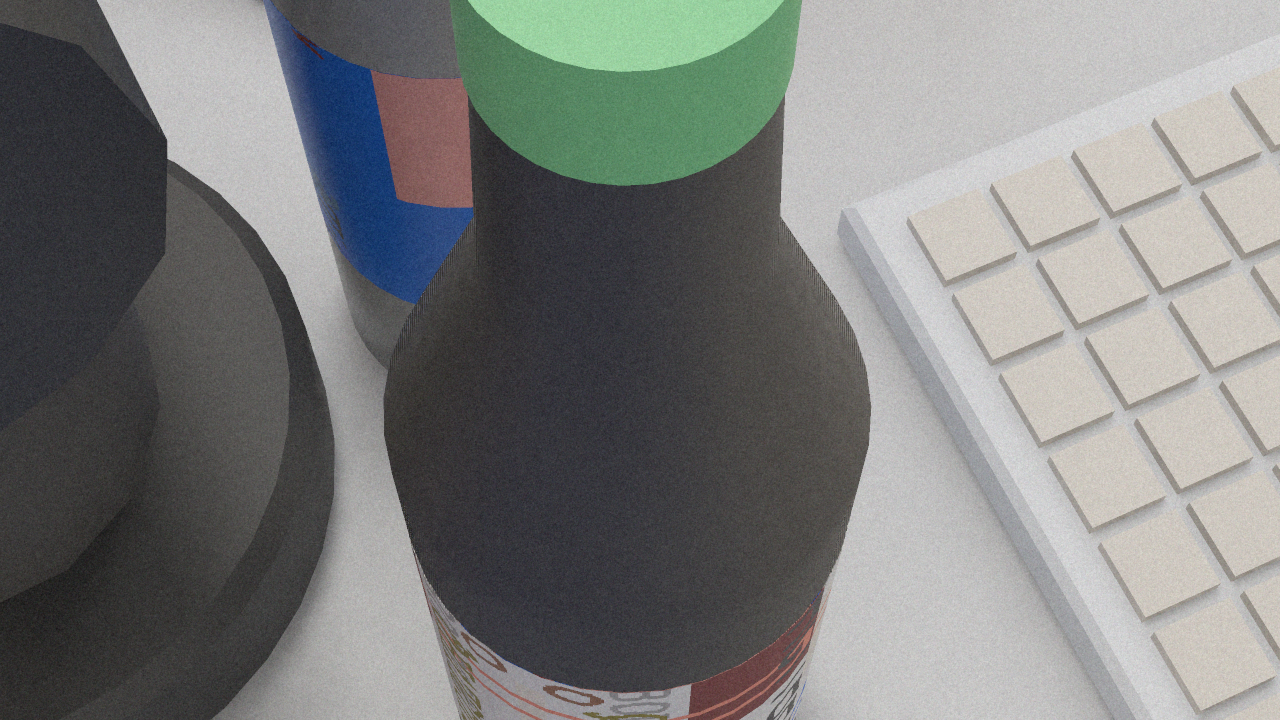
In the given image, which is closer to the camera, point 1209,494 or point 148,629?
point 148,629

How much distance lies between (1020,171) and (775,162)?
0.226 meters

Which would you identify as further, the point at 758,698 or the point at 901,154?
the point at 901,154

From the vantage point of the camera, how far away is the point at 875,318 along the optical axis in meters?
0.404

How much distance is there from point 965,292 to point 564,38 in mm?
243

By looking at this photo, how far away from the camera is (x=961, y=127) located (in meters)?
0.424

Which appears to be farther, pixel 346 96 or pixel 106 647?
pixel 106 647

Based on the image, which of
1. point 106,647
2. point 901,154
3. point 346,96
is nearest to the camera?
point 346,96

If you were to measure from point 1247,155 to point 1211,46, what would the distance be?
42 millimetres

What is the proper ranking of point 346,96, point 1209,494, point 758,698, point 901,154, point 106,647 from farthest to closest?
1. point 901,154
2. point 1209,494
3. point 106,647
4. point 346,96
5. point 758,698

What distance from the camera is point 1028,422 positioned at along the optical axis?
37.6 centimetres

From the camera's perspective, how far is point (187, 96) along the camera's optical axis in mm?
427

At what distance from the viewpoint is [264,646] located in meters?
0.363

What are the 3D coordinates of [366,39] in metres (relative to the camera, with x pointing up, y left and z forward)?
(0.046, 0.039, 0.286)

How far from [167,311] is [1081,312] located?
0.572ft

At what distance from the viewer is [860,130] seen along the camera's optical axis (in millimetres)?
424

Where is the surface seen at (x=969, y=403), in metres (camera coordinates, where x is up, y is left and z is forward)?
(-0.008, -0.063, 0.380)

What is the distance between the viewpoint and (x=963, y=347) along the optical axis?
0.386m

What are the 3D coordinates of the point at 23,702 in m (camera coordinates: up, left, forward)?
(-0.057, 0.103, 0.332)

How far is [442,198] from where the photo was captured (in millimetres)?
323

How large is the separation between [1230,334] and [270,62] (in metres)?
0.209

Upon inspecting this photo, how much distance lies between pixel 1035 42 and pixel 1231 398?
3.88 inches

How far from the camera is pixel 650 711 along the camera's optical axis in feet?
0.850
